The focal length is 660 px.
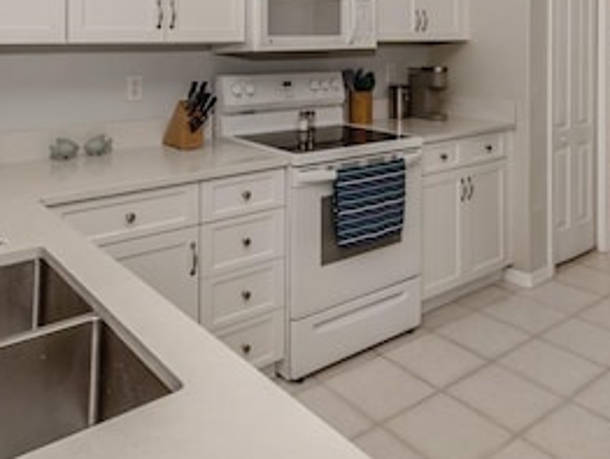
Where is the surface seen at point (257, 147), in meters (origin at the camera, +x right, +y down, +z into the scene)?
(-0.19, -0.37, 2.96)

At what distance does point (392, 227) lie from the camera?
9.89 ft

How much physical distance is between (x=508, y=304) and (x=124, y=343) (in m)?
2.72

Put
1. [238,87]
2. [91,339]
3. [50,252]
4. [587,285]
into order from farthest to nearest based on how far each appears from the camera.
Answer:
[587,285] > [238,87] > [50,252] > [91,339]

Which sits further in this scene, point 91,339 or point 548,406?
point 548,406

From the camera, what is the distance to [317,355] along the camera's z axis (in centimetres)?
296

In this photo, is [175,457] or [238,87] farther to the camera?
[238,87]

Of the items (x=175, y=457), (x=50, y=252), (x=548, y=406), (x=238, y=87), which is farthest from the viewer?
(x=238, y=87)

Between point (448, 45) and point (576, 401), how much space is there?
222 cm

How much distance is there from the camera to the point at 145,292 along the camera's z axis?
4.55 feet

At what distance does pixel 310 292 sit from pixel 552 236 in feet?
5.76

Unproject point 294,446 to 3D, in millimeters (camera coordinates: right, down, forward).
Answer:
(-4, 260, 887)

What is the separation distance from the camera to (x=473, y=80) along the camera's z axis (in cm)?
378

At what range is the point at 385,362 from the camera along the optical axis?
304 cm

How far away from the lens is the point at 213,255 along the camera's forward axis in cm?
265

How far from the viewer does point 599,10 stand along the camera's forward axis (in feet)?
12.7

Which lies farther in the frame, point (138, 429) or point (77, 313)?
point (77, 313)

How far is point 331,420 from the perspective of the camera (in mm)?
2635

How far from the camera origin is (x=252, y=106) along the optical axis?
317cm

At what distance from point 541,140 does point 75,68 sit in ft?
8.02

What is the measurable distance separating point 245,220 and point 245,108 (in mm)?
705

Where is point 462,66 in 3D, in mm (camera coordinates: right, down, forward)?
(966, -995, 3833)

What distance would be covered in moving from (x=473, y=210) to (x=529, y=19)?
1103 mm
